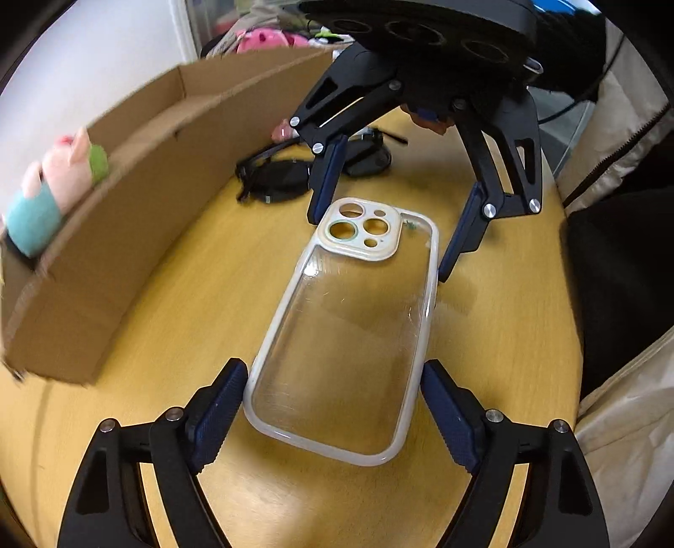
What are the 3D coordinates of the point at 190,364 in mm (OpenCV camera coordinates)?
(-89, 46, 140)

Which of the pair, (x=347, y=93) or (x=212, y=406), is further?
(x=347, y=93)

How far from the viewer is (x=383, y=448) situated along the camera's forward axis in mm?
112

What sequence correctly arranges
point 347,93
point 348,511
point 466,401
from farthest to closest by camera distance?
point 347,93 > point 348,511 > point 466,401

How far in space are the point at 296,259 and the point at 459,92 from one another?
0.470ft

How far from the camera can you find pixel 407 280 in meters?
0.16

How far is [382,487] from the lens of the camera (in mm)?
106

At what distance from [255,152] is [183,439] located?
0.22 metres

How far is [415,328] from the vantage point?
0.467 feet

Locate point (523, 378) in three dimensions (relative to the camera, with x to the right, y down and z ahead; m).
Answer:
(0.124, 0.057, 0.128)

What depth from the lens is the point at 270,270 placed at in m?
0.17

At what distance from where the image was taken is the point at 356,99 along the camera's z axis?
0.413 ft

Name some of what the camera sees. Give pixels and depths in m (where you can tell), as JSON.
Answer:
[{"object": "wooden table", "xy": [177, 320], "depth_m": 0.153}, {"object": "plush pig", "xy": [50, 189]}, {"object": "cardboard box", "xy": [126, 202], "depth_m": 0.109}, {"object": "clear phone case", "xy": [345, 337]}]

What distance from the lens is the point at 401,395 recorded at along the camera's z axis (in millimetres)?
127

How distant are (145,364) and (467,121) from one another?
246 mm

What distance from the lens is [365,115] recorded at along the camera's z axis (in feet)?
0.41

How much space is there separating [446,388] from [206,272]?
16.5 cm

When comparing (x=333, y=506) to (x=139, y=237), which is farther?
(x=139, y=237)
